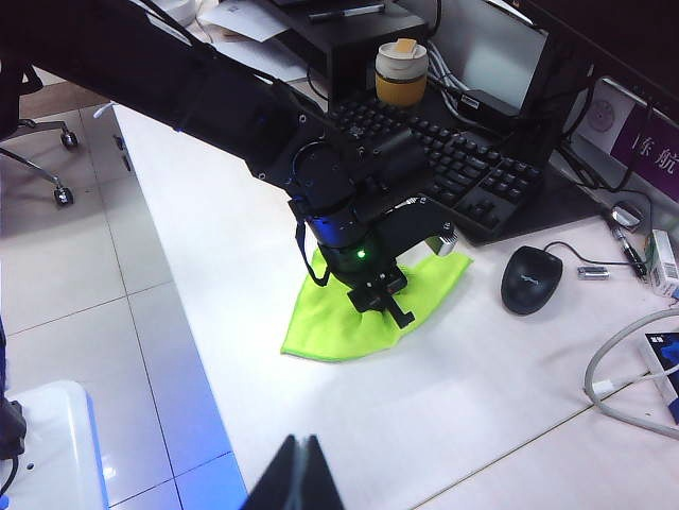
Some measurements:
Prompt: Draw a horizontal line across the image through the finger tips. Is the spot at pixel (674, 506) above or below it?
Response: Below

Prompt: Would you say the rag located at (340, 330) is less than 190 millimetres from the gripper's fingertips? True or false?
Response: False

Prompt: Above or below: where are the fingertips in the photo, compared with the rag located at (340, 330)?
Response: Below

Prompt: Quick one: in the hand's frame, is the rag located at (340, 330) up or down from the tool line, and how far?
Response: Down: 274 millimetres

